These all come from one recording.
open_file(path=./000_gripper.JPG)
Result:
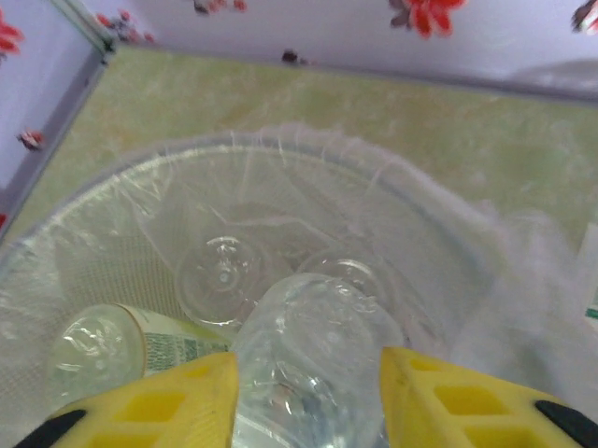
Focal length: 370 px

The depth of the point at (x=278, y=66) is 21in.
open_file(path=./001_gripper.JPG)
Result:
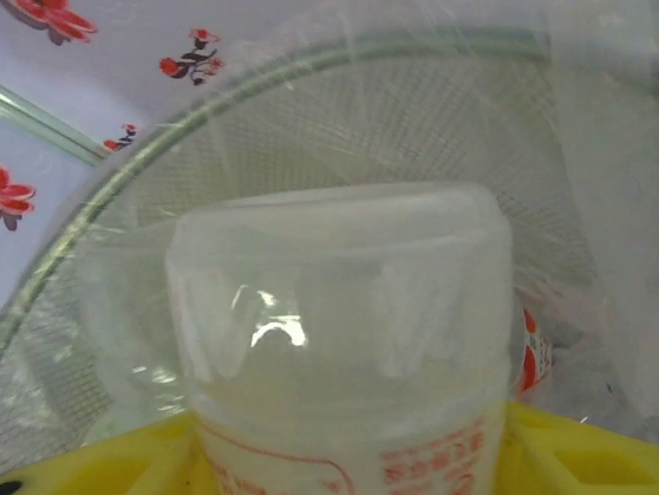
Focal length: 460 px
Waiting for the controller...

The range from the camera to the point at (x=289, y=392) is 3in.
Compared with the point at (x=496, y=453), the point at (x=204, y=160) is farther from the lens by 3in.
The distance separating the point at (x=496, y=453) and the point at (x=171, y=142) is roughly 5in.
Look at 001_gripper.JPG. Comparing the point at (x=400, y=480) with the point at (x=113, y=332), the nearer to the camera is the point at (x=400, y=480).
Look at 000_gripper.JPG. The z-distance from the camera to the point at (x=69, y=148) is 24in.
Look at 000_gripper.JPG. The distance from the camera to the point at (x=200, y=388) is 3in.
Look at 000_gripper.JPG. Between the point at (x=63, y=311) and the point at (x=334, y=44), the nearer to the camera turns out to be the point at (x=63, y=311).
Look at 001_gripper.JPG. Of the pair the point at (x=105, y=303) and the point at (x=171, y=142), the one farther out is the point at (x=105, y=303).
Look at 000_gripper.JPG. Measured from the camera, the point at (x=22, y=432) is 7in away.
